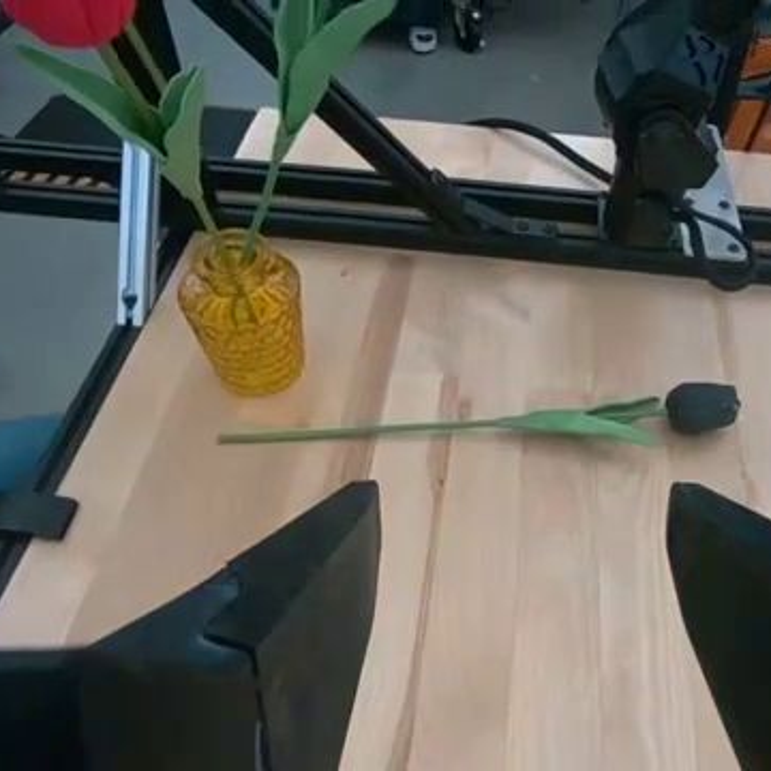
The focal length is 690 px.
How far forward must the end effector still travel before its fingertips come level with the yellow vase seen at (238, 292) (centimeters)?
31.0 cm
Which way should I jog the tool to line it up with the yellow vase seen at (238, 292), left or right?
Left
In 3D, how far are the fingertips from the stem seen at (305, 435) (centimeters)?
35.4 cm
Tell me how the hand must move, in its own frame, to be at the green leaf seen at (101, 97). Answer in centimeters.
13.9 cm left, 6.7 cm up, 16.7 cm forward
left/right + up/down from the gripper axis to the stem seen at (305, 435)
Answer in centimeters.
11.4 cm left, 12.9 cm down
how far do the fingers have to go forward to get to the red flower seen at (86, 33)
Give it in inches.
5.0 in
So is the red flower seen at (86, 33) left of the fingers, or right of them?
Left
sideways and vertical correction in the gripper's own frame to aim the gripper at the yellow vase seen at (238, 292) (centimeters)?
14.6 cm left, 3.5 cm down
